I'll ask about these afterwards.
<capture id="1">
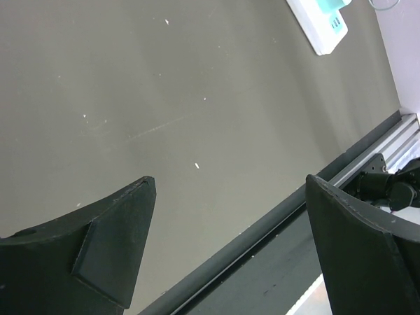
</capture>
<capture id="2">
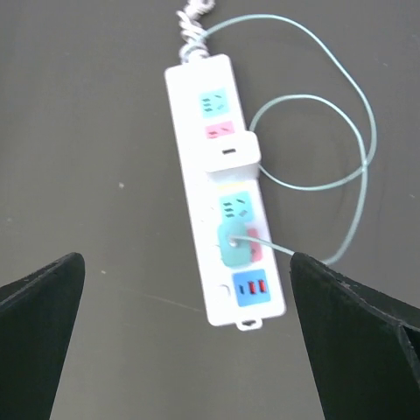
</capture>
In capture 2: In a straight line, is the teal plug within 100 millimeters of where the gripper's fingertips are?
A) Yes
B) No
B
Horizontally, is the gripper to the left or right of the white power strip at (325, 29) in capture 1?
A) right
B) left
B
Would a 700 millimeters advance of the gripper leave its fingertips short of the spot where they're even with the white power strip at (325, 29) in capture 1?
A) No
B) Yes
A
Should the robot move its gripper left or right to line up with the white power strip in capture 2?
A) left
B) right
B
